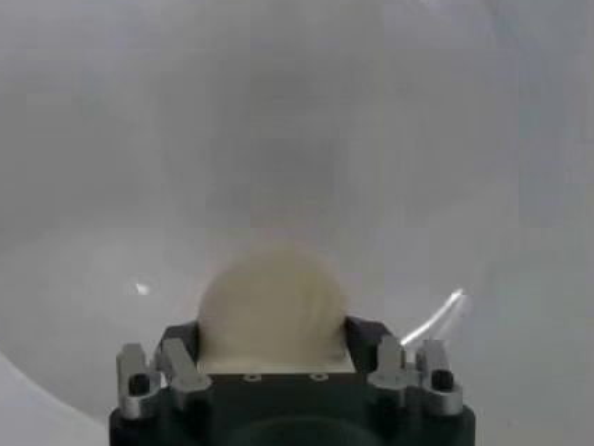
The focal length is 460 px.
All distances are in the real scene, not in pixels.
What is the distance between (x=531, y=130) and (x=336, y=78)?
5.07 inches

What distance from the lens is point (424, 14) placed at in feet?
0.832

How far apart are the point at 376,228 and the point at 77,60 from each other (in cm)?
18.6

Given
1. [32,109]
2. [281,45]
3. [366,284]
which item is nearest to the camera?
[32,109]

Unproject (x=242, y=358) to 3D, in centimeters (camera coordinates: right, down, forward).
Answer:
(-2.6, 6.3, 21.2)

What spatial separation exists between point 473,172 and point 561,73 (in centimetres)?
8.8

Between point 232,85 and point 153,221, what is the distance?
86 millimetres

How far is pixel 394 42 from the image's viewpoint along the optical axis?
0.843ft

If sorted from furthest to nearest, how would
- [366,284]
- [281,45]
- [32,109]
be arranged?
[366,284] > [281,45] > [32,109]

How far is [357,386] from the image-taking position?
0.160 m

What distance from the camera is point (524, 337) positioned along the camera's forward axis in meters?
0.314

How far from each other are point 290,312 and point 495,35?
18.3 centimetres

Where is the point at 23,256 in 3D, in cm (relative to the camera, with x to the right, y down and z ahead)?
(-14.7, 1.8, 23.4)

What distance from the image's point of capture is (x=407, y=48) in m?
0.258

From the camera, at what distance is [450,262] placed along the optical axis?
28.1cm

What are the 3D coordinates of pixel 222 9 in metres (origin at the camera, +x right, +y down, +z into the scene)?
(-0.039, -0.112, 0.239)

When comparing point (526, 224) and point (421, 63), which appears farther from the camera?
point (526, 224)

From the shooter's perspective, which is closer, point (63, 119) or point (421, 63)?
point (63, 119)

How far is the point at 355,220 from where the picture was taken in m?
0.271

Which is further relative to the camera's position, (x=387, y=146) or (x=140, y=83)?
(x=387, y=146)

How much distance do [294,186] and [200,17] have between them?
103 millimetres

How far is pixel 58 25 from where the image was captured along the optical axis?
21.9 centimetres

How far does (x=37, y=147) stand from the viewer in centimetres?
22.7
